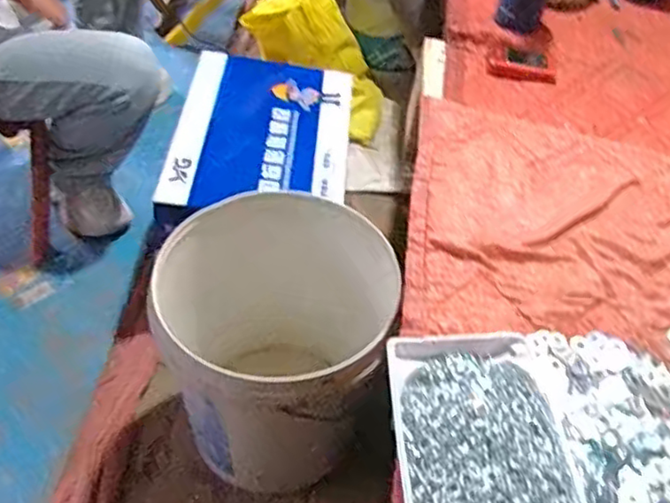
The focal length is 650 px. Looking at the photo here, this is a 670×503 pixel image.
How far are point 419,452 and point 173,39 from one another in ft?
4.417

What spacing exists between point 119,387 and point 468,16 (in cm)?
79.7

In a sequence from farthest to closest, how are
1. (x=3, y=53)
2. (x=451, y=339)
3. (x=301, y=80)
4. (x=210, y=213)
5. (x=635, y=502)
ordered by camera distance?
(x=301, y=80), (x=3, y=53), (x=210, y=213), (x=451, y=339), (x=635, y=502)

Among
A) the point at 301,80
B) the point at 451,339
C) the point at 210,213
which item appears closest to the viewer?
the point at 451,339

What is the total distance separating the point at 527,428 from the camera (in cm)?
57.7

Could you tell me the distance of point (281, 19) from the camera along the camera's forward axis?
53.69 inches

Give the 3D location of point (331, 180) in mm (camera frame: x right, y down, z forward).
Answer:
(-3, -118, 1080)

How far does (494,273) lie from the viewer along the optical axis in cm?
71.3

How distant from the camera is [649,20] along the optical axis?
1.052 metres

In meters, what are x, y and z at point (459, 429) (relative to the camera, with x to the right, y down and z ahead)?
(0.111, 0.157, 0.565)

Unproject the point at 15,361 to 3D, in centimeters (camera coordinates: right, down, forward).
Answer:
(-50.0, 17.4, 109.0)

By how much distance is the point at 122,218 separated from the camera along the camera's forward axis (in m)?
1.234

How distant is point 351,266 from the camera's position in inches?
39.86

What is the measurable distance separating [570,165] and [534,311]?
0.795 ft

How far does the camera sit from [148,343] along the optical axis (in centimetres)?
109.8

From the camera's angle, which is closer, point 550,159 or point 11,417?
point 550,159

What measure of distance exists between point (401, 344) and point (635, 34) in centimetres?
73.2

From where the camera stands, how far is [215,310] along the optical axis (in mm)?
1039

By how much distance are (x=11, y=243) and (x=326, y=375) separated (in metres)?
0.740

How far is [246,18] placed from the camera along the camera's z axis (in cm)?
141.8

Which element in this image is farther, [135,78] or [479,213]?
[135,78]

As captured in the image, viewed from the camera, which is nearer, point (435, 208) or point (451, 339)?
point (451, 339)

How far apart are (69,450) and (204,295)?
0.968 ft
